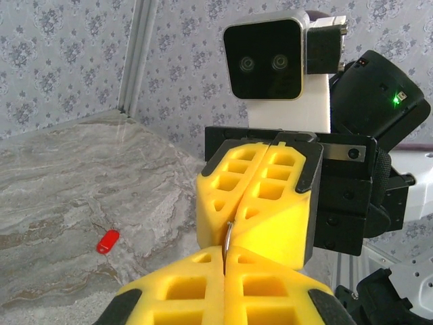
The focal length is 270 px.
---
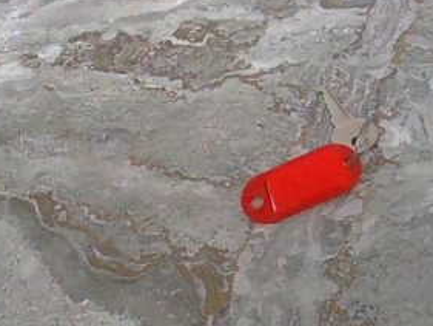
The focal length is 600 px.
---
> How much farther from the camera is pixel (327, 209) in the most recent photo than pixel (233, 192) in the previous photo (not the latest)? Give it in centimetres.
12.8cm.
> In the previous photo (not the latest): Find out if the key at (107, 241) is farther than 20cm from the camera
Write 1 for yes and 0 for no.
1
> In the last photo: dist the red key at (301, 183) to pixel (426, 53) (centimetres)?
7.6cm.
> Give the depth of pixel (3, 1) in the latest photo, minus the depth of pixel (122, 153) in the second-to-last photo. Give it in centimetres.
-25.0cm.
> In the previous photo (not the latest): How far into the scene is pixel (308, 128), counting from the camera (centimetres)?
16.5cm.
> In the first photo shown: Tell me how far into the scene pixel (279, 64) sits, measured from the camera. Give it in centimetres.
14.1cm.
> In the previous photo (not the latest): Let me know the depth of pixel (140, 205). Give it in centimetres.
53.1cm.
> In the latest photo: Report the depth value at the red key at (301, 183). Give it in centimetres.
23.9cm.
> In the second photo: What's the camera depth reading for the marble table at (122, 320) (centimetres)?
24.2cm.
